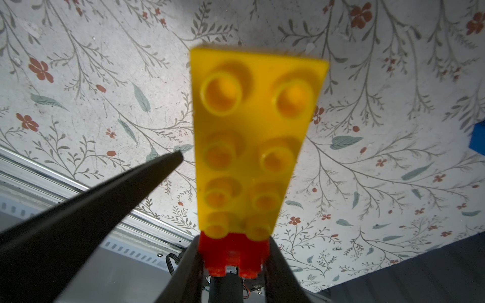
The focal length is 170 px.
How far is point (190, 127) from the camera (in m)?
0.177
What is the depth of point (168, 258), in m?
0.298
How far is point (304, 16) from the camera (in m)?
0.128
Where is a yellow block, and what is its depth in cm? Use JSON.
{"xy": [255, 93], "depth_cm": 4.4}
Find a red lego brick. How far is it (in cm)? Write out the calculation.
Position in the image: (233, 250)
Endpoints: (200, 253), (267, 257)
Apparent size = √((267 - 200)² + (257 - 253)²) = 67 px
Physical size ≈ 3.2 cm
Depth = focal length × physical size / apparent size = 170 × 3.2 / 67 = 8.1 cm
